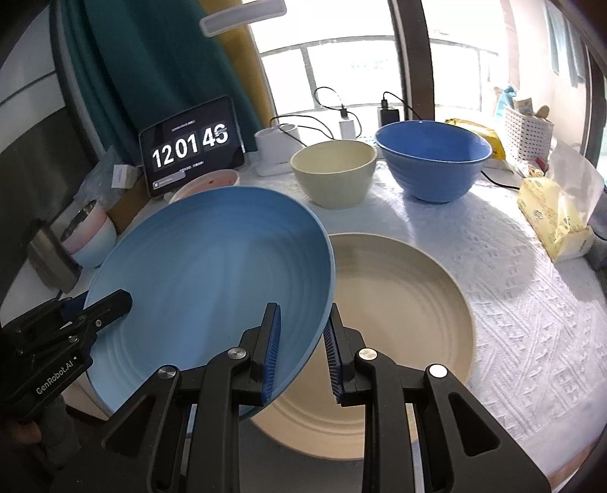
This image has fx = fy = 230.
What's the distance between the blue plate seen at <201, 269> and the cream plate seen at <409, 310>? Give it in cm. 17.4 cm
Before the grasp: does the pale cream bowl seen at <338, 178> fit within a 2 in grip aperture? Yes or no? no
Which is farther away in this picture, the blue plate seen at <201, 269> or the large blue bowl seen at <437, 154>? the large blue bowl
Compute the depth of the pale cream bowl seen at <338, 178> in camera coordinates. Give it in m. 0.258 m
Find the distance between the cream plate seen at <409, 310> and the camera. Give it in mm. 180 mm
